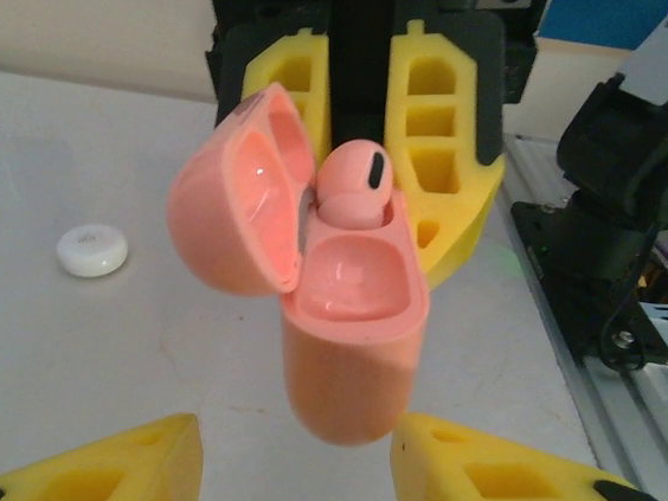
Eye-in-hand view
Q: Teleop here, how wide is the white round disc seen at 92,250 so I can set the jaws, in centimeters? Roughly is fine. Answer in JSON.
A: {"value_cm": 5}
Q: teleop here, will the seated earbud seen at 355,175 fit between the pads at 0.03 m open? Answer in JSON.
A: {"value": true}
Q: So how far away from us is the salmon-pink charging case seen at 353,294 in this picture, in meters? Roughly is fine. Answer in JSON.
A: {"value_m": 0.07}
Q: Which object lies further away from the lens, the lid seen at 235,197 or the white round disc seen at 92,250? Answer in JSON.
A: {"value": "white round disc"}
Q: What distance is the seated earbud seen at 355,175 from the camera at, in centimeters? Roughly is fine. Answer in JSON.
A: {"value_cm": 9}
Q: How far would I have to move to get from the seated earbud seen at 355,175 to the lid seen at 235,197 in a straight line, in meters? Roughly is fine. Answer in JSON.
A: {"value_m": 0.04}
